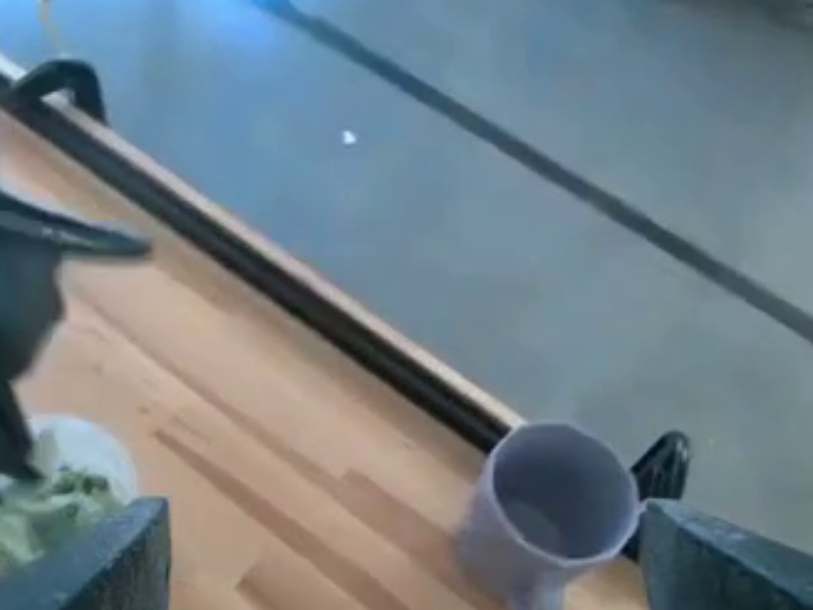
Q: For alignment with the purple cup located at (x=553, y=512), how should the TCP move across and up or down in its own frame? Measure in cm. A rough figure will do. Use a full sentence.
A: Go 12 centimetres to the right and 19 centimetres down.
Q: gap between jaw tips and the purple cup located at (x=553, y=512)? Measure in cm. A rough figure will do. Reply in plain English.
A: Distance from the fingertips to the purple cup located at (x=553, y=512): 41 centimetres.
